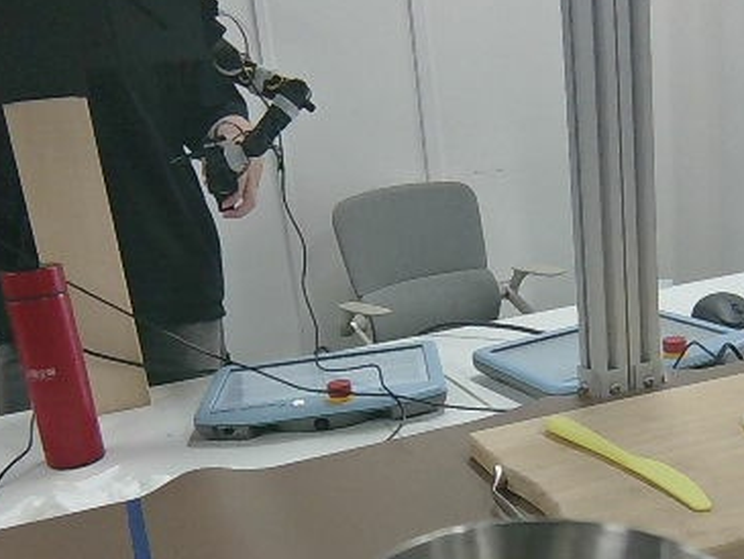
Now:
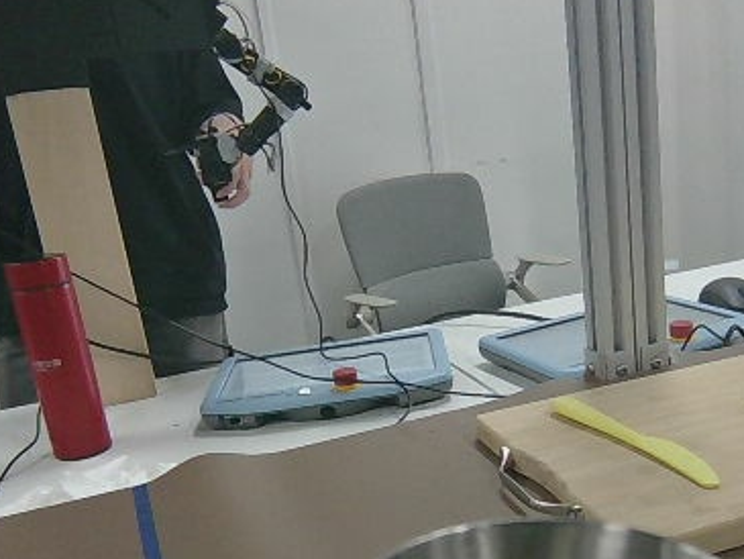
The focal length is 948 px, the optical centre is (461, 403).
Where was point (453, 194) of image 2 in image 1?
[449, 203]
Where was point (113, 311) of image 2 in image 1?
[108, 320]
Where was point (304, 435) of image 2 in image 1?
[299, 449]
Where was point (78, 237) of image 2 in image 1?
[74, 245]
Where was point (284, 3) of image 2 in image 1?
[282, 11]
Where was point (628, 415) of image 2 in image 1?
[621, 435]
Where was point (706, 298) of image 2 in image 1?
[699, 313]
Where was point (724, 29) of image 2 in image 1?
[720, 42]
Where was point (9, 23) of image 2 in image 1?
[8, 32]
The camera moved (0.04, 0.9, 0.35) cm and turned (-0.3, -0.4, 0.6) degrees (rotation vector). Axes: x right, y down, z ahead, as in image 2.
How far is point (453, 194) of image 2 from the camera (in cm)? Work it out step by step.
Match in image 1: (449, 203)
Lens distortion: small
Corrected for the turn = (449, 203) rotated by (0.3, 0.4, -0.6) degrees = (453, 198)
Shift in y = 198 − 194 = 4 px, too small to triangulate
Estimated depth ≈ 254.1 cm
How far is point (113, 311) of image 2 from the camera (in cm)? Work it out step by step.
Match in image 1: (108, 320)
Lens distortion: small
Corrected for the turn = (108, 320) rotated by (0.3, 0.4, -0.6) degrees = (114, 319)
Shift in y = 319 − 311 = 8 px, too small to triangulate
Estimated depth ≈ 121.7 cm
